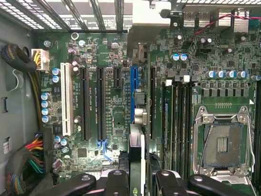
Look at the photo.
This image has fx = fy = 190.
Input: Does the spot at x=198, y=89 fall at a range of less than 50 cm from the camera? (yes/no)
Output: yes
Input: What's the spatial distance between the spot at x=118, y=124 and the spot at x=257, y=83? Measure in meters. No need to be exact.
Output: roughly 0.19 m
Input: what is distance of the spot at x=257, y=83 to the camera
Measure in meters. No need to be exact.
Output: roughly 0.24 m
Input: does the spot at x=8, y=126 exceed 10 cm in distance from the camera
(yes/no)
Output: yes
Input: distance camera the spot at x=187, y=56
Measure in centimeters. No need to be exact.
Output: roughly 24 cm
